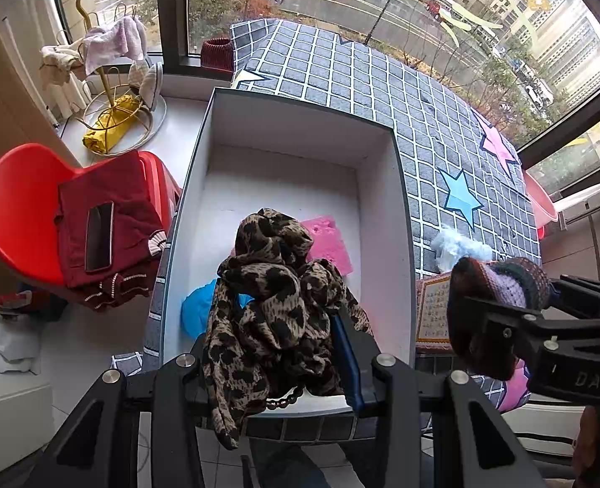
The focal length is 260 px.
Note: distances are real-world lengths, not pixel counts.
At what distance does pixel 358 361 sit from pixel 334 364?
0.020m

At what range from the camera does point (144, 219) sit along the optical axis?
46.7cm

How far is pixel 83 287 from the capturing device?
15.40 inches

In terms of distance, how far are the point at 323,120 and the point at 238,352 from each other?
0.824 feet

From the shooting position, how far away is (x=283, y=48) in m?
0.389

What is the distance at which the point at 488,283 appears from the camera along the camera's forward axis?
107mm

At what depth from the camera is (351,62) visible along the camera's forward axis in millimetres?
429

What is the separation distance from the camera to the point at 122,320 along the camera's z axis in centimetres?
66.5

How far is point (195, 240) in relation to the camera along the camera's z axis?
0.261 m

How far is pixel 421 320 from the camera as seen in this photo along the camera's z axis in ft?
0.773

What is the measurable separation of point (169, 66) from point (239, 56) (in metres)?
0.562

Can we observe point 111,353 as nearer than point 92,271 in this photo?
No

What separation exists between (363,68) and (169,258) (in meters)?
0.516

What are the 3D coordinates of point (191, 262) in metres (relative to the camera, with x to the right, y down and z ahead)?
(-0.113, 0.019, 0.251)

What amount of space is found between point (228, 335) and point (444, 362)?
359 mm

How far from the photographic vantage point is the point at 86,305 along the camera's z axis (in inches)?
16.72

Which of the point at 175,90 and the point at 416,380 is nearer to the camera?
the point at 416,380

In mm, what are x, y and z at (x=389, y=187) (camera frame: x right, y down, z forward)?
(97, -60, 261)

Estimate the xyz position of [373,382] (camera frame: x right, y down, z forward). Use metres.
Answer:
(0.024, 0.043, 0.071)

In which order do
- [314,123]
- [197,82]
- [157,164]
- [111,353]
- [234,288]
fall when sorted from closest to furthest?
[234,288]
[314,123]
[157,164]
[111,353]
[197,82]

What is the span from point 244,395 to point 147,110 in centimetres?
116.2

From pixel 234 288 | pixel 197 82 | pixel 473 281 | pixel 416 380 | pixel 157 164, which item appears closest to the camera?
pixel 416 380

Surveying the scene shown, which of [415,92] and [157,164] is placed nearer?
[415,92]
